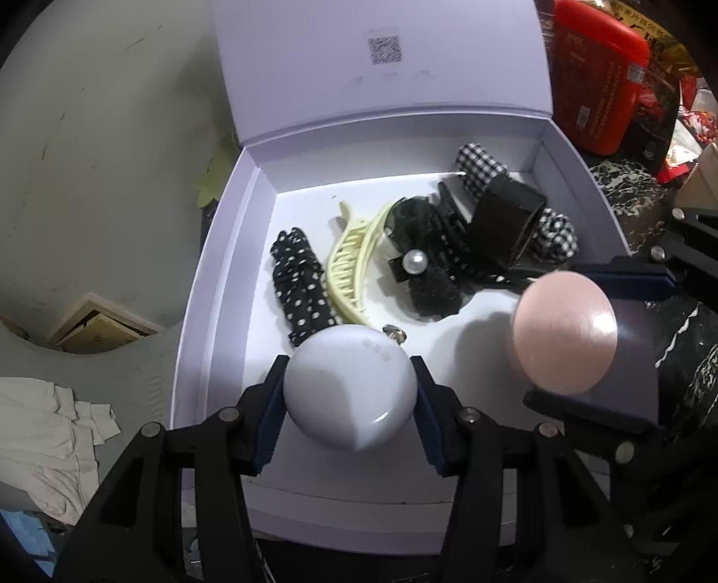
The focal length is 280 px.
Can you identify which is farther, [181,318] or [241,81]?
[181,318]

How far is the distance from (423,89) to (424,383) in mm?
164

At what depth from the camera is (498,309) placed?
0.466 ft

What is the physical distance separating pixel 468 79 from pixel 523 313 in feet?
0.47

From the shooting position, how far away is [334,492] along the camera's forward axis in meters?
0.12

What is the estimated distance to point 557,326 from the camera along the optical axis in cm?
8.2

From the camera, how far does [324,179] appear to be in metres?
0.20

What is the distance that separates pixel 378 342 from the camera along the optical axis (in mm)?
99

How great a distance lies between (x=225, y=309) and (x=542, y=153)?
0.24m

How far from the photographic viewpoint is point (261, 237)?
193mm

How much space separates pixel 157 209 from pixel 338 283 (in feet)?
1.22

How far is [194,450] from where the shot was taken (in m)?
0.06

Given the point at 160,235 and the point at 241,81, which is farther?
the point at 160,235

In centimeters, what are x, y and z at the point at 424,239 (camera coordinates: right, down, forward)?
(3.6, -2.3, 12.9)

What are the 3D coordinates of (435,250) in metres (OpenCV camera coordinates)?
(0.042, -0.018, 0.130)

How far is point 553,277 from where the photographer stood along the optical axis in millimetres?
89

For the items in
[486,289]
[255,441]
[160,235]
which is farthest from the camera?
[160,235]
